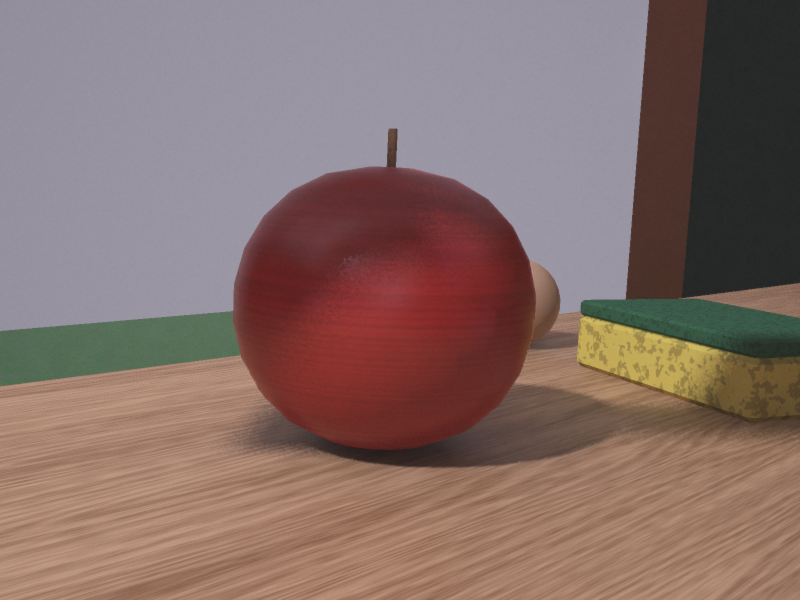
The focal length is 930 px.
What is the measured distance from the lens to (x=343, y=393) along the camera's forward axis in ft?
0.720

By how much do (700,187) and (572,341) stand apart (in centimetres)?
184.9

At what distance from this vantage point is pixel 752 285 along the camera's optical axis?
209.4cm

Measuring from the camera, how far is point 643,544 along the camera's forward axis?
0.190 m

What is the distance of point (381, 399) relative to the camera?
21.9 centimetres

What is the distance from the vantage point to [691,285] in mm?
2192

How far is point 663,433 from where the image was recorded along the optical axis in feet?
0.917

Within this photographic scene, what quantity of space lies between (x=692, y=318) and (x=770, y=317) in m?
0.036

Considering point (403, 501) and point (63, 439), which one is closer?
point (403, 501)

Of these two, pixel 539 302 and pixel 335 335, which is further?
pixel 539 302

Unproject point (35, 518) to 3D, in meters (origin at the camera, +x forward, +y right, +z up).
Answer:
(0.189, -0.074, -0.044)

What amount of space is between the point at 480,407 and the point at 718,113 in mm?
2068

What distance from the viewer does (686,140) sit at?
4907 mm

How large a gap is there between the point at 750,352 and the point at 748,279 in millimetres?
1928

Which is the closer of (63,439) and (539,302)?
(63,439)

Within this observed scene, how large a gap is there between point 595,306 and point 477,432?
0.385 feet

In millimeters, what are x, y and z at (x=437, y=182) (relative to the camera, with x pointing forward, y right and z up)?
(234, 9, 29)

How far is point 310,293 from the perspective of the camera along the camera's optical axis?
8.52 inches

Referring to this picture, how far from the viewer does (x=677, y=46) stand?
4.995 m

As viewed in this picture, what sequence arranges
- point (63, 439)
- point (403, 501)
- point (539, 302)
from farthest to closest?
point (539, 302), point (63, 439), point (403, 501)

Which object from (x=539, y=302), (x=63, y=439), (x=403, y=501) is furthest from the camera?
(x=539, y=302)

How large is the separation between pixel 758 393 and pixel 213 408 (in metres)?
0.171

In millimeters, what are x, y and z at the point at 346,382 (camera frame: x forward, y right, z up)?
(218, -12, -19)
